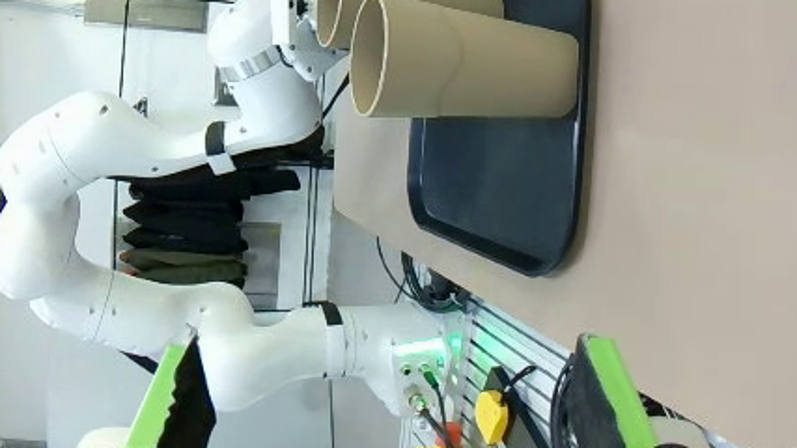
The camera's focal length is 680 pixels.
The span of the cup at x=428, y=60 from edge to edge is 7 centimetres.
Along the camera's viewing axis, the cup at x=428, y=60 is 43 centimetres out.
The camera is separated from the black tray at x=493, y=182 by 61 centimetres.
